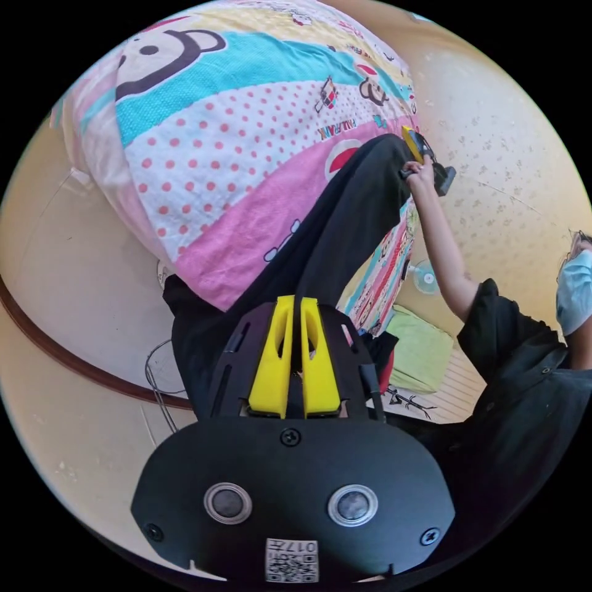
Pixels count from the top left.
| less depth (point <177, 184> vs point <191, 250>) | point <177, 184> |
| Euclidean point <245, 179>–point <191, 250> | 0.094 m |
| front-most of point <222, 155>, point <245, 179> | point <222, 155> |
| sensor-to-point <210, 162> distance | 0.118 m |
| point <192, 285> camera range | 0.173 m |
| depth at point <160, 239> | 0.129 m |
| Distance (point <177, 184>, point <160, 239>) | 0.054 m |
